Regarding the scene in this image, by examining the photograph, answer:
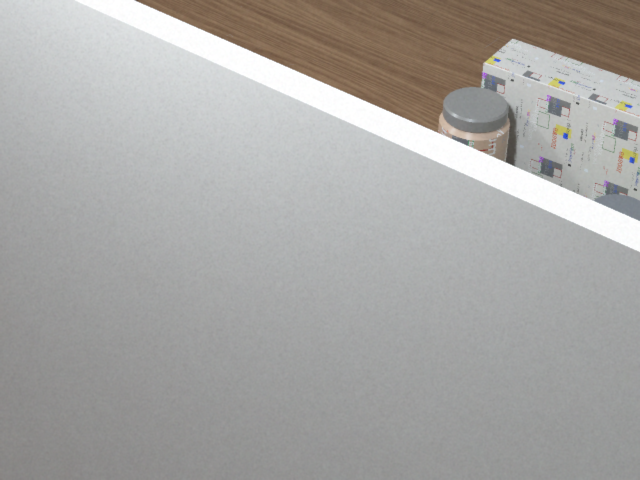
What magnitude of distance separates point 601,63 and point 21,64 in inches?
45.07

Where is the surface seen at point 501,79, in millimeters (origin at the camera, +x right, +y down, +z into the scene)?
(173, -153, 1771)

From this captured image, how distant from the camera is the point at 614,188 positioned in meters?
1.759

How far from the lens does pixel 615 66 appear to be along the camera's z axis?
207.0 centimetres

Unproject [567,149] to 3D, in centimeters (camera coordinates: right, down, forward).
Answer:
(23.6, -8.6, 176.8)

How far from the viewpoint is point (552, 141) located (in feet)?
5.817

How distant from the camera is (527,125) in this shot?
1.781 metres

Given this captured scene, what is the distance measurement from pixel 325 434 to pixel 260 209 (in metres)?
0.138

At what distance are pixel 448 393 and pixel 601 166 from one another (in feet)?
2.791

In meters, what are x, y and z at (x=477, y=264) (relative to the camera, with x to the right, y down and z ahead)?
(0.075, 0.012, 0.886)

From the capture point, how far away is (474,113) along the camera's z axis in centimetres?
174.0

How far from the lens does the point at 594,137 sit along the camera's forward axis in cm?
174.3

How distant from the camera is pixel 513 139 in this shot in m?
1.799

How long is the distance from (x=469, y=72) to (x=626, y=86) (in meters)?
0.330

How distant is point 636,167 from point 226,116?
85.4cm

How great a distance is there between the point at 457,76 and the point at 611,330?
1.211 metres

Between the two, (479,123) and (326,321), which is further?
(479,123)

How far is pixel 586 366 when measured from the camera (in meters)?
0.871

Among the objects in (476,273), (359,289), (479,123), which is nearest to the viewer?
(476,273)

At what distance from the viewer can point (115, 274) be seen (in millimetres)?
1076

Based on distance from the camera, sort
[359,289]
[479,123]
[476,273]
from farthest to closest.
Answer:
[479,123] → [359,289] → [476,273]

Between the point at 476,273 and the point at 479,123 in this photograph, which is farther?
the point at 479,123
